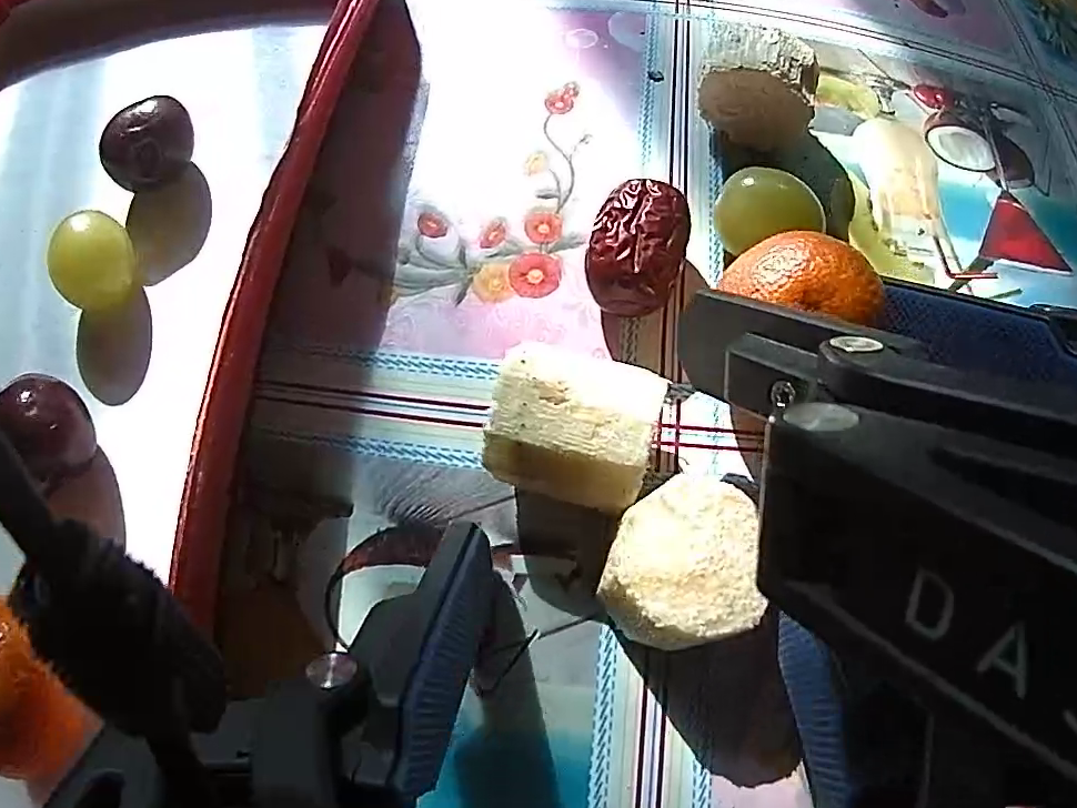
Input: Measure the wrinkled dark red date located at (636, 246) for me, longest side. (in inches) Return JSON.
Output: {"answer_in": 1.2}
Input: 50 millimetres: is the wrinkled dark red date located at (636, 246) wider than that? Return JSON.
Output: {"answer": false}
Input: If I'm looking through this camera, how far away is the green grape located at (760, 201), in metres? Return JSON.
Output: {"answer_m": 0.144}
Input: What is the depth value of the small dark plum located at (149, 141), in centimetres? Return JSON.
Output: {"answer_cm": 13.8}
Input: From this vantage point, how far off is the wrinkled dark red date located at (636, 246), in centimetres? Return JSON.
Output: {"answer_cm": 13.8}
